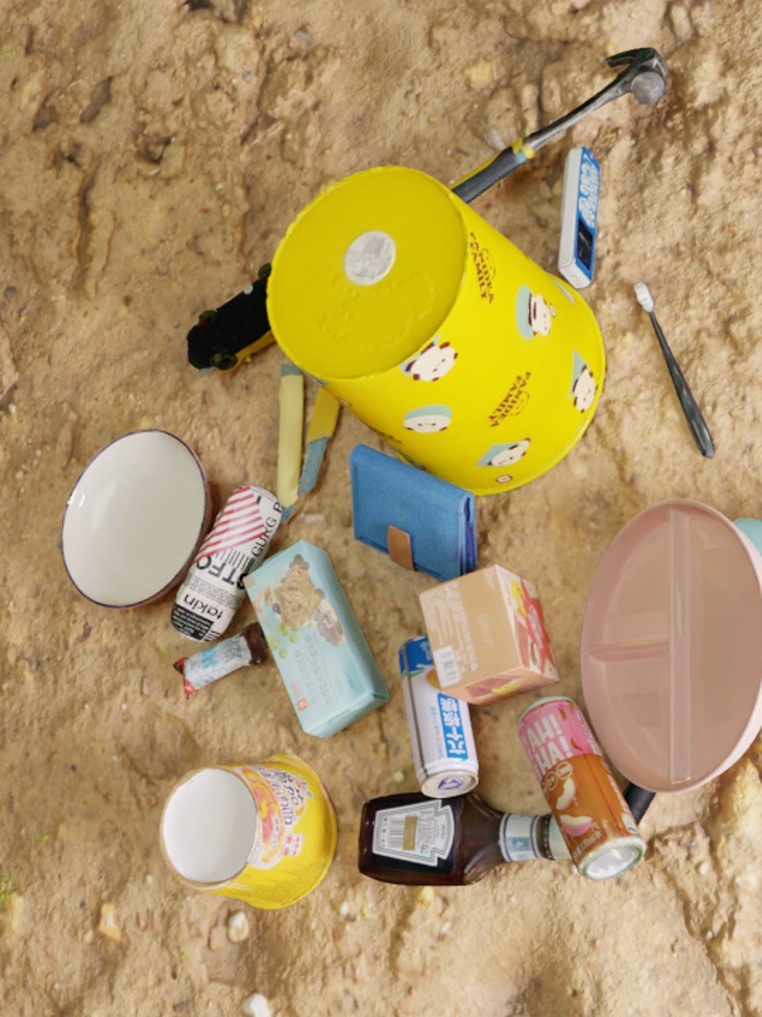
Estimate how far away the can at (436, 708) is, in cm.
112.4
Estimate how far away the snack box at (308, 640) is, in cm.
121.6
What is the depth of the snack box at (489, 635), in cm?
111.3
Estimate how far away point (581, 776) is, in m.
1.019
